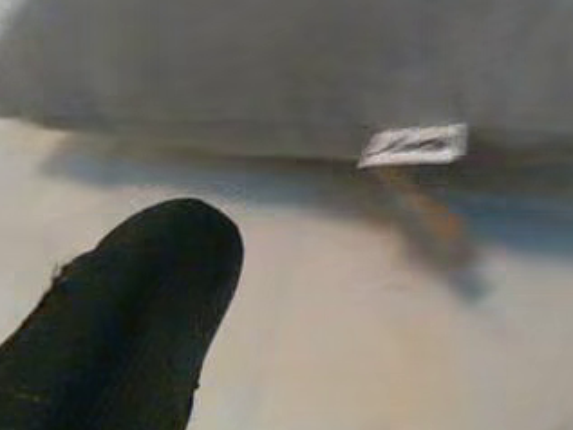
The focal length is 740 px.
Seen from the camera, the small white tag seen at (x=413, y=141) lies at a depth of 0.22 m.
The estimated depth of the spot at pixel (x=407, y=369) from the camera is 0.26 m.
The estimated distance from the small white tag seen at (x=413, y=141) to the spot at pixel (x=572, y=243) is 0.09 m.
Compared with the spot at pixel (x=461, y=116), the spot at pixel (x=217, y=82) is farther from the lens by 0.04 m.
In this photo, of the spot at pixel (x=483, y=51) and the spot at pixel (x=572, y=243), the more distant one is the spot at pixel (x=572, y=243).
The spot at pixel (x=413, y=271) is at a depth of 0.28 m.
